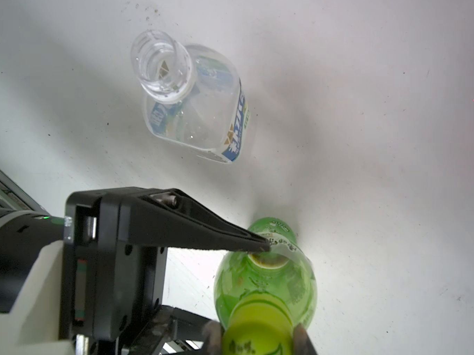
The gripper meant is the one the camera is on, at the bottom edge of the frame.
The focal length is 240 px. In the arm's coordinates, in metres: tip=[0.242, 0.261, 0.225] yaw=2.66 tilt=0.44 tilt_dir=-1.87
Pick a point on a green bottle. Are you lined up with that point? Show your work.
Green bottle: pixel (265, 284)
Going straight down, the gripper lands at: (257, 339)
Offset right in the image ≈ 0.001 m
Offset up in the image ≈ 0.009 m
Image right, in the arm's axes = (cos(yaw), sin(yaw)) = (cos(2.66), sin(2.66)) = (-0.886, 0.463)
Image up, in the arm's axes = (-sin(yaw), cos(yaw)) = (-0.463, -0.886)
Move = offset right * image right + offset up * image up = 0.001 * (-0.886, 0.463) + 0.009 * (-0.463, -0.886) = (-0.005, -0.008) m
Goal = tip + move = (0.242, 0.261) + (-0.005, -0.008) = (0.237, 0.253) m
Length of the move = sqrt((-0.005)^2 + (-0.008)^2) = 0.009 m
Lined up (within 0.02 m)? 0.009 < 0.02, so yes
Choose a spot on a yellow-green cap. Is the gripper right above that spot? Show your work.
Yellow-green cap: pixel (258, 333)
Going straight down, the gripper lands at: (257, 339)
Offset right in the image ≈ 0.000 m
Offset up in the image ≈ 0.006 m
Image right, in the arm's axes = (cos(yaw), sin(yaw)) = (cos(2.66), sin(2.66)) = (-0.886, 0.463)
Image up, in the arm's axes = (-sin(yaw), cos(yaw)) = (-0.463, -0.886)
Move = offset right * image right + offset up * image up = 0.000 * (-0.886, 0.463) + 0.006 * (-0.463, -0.886) = (-0.003, -0.005) m
Goal = tip + move = (0.242, 0.261) + (-0.003, -0.005) = (0.239, 0.256) m
Length of the move = sqrt((-0.003)^2 + (-0.005)^2) = 0.006 m
Lined up (within 0.02 m)? 0.006 < 0.02, so yes
